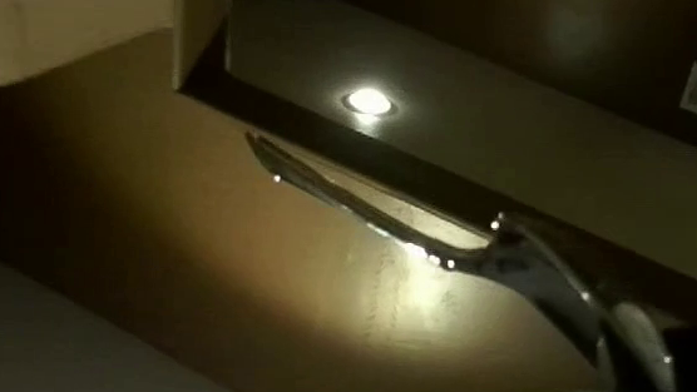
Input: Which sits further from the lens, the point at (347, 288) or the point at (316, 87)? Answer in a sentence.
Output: The point at (316, 87) lies farther out.
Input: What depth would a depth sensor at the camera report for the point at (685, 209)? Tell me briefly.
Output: Estimated at 2.79 m.
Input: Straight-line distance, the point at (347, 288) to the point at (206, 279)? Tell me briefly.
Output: Roughly 0.43 m in a straight line.
